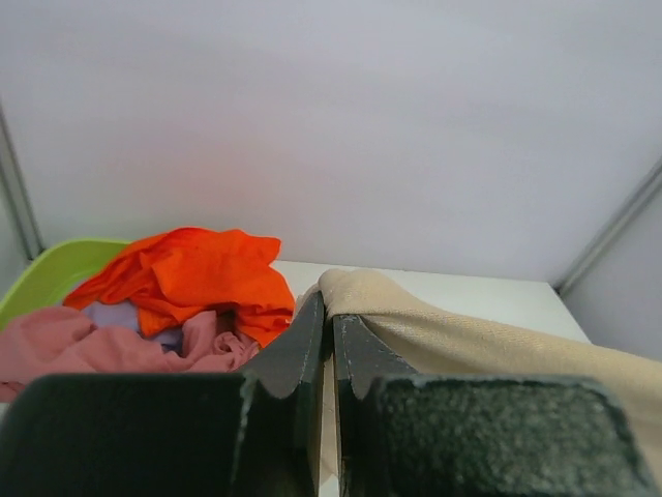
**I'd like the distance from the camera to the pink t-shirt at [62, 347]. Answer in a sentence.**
From where the picture was taken, the pink t-shirt at [62, 347] is about 47.5 centimetres away.

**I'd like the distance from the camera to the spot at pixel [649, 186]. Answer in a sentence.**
From where the picture was taken, the spot at pixel [649, 186] is about 83.2 centimetres away.

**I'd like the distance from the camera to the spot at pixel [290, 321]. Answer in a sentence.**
From where the picture was taken, the spot at pixel [290, 321] is about 65.6 centimetres away.

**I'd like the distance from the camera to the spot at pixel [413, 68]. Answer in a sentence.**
From where the picture was taken, the spot at pixel [413, 68] is about 61.0 centimetres away.

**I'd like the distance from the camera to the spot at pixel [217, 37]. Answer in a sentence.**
From where the picture was taken, the spot at pixel [217, 37] is about 54.8 centimetres away.

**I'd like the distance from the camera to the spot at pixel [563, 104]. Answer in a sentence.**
From where the picture was taken, the spot at pixel [563, 104] is about 68.3 centimetres away.

